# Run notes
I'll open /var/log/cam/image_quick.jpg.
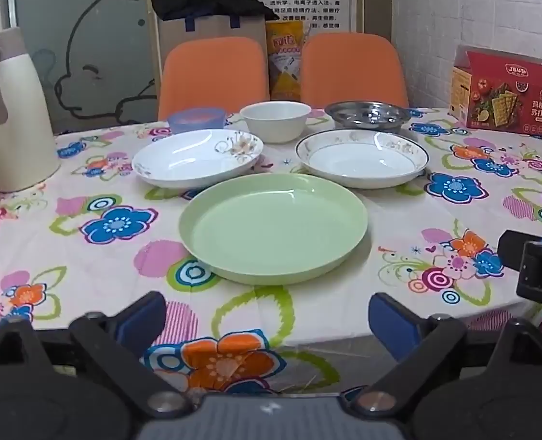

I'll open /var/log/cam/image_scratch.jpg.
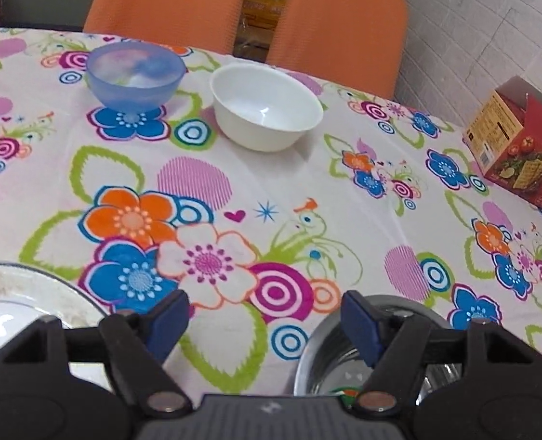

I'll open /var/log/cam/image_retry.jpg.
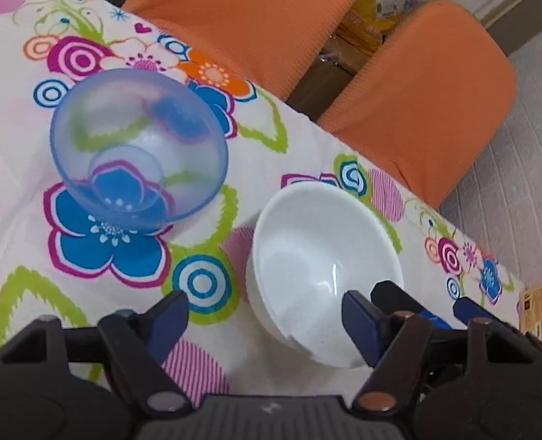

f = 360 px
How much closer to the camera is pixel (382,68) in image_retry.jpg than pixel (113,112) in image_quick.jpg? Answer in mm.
952 millimetres
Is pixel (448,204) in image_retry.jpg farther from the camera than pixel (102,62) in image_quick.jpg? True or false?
false
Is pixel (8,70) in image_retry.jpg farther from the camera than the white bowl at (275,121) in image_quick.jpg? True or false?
false
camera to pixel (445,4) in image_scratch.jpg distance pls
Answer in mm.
about 882 millimetres
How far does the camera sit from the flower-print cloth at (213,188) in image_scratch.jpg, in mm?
about 295 millimetres
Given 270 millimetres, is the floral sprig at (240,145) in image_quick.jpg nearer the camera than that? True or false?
false
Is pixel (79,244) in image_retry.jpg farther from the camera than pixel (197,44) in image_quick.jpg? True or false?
false
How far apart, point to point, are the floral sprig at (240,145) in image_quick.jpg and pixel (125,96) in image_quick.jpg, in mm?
about 1346 millimetres
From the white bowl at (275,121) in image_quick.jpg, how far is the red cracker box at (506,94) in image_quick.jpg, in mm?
about 468 millimetres
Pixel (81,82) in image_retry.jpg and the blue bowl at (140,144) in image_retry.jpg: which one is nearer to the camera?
pixel (81,82) in image_retry.jpg
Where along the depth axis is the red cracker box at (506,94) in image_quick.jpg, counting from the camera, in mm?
about 564 millimetres
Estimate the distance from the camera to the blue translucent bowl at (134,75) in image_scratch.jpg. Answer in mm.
about 352 millimetres
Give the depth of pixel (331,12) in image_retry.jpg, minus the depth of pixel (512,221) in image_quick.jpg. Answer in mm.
225 millimetres
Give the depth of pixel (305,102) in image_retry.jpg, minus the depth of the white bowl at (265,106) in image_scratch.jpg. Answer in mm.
567 millimetres
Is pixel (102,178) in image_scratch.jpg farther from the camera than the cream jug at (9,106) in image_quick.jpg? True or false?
false
